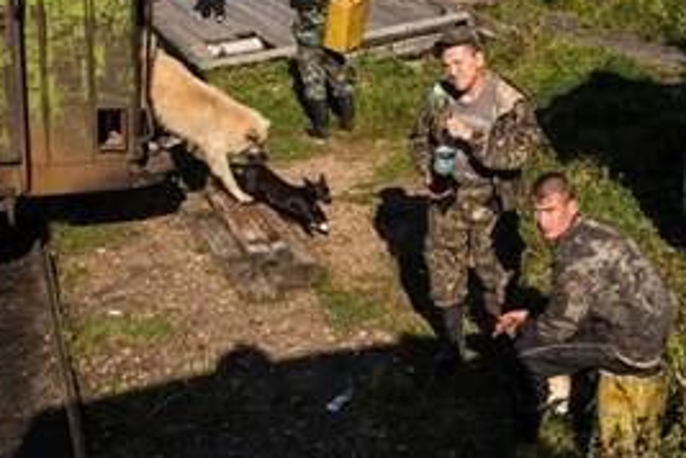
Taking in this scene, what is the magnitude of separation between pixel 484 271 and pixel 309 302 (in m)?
1.67

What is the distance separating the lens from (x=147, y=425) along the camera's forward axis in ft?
22.1

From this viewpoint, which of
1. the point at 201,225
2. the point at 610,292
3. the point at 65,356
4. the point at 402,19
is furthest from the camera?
the point at 402,19

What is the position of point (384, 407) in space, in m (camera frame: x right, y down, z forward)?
(0.25, 1.08, 6.87)

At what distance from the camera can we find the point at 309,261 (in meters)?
8.65

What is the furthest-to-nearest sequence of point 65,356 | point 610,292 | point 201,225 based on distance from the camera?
point 201,225
point 65,356
point 610,292

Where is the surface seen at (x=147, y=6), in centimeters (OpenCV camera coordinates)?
(-141, -161, 798)

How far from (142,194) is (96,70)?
2.82 m

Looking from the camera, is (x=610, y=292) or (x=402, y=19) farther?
(x=402, y=19)

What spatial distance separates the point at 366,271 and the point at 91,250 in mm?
2299

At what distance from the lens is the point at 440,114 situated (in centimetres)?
678

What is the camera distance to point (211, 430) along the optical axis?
6.70 metres

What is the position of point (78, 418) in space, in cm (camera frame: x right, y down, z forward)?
(-153, 109, 648)

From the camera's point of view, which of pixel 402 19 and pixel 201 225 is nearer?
pixel 201 225

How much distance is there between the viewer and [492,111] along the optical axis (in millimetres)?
6622

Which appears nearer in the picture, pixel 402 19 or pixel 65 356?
pixel 65 356

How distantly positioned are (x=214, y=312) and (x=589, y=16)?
32.8ft

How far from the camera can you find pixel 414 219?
32.4 ft

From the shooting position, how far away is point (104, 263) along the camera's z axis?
9.00m

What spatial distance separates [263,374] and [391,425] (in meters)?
1.03

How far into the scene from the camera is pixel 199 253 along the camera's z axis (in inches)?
362

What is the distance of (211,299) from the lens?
8358 mm

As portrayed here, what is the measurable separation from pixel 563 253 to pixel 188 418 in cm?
255
